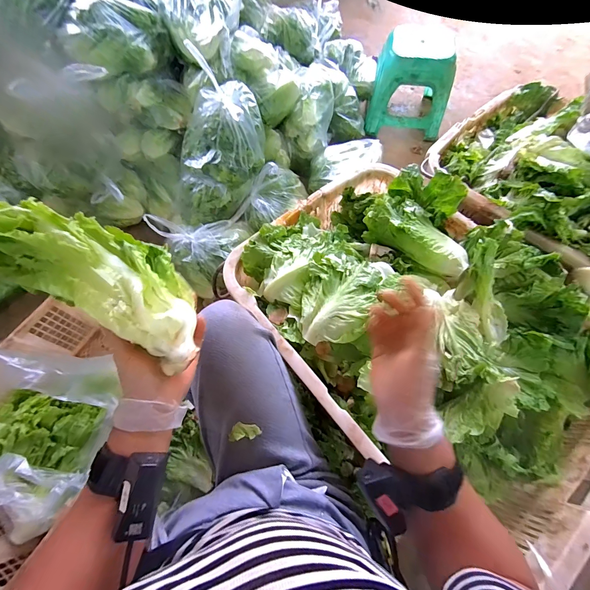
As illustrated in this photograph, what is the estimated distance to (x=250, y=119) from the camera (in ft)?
2.73

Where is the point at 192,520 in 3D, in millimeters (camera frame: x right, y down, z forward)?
(-132, 291, 379)

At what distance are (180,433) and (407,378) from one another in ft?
2.19

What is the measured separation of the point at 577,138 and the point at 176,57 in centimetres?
117.9

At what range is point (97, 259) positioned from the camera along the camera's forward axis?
0.30 m

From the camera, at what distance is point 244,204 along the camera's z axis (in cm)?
96.9

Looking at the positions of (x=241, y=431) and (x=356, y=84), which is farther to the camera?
(x=356, y=84)

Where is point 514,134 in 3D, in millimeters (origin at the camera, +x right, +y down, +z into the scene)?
(537, -393, 720)

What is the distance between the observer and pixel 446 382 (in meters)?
0.45

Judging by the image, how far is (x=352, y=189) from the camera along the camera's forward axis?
2.211 feet

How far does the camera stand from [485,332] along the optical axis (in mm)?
520

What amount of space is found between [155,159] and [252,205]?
36.8 centimetres

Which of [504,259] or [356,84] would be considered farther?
[356,84]

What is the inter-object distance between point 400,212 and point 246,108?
0.53 metres

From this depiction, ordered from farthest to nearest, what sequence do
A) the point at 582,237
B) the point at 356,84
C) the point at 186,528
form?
the point at 356,84 → the point at 582,237 → the point at 186,528

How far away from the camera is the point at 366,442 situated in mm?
434

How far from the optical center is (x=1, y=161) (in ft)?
2.96

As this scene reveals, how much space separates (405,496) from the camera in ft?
0.98

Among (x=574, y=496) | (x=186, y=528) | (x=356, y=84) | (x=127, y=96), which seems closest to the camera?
(x=186, y=528)

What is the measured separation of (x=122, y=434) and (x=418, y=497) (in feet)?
1.01

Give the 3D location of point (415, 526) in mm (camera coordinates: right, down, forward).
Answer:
(132, 254, 323)

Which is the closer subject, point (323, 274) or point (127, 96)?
point (323, 274)

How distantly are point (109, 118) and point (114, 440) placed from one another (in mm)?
1028
